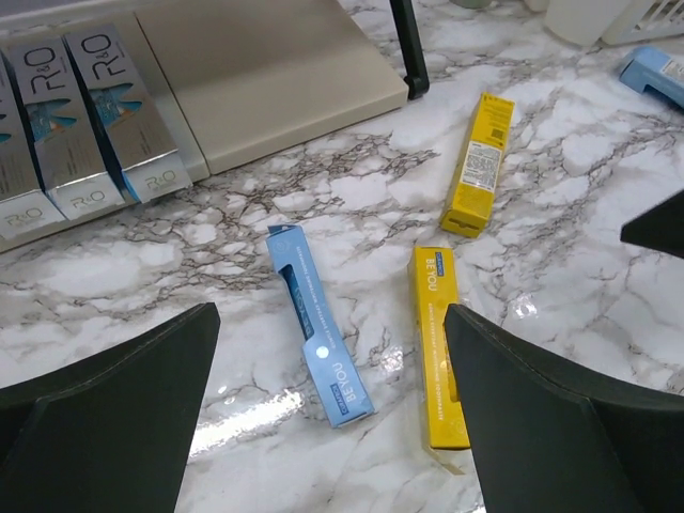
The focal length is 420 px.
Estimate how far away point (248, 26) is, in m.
0.48
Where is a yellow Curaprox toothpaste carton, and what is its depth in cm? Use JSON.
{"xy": [466, 214], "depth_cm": 38.2}
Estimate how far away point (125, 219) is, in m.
0.39
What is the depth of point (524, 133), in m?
0.47
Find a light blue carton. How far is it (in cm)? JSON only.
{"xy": [345, 400], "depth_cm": 29.7}
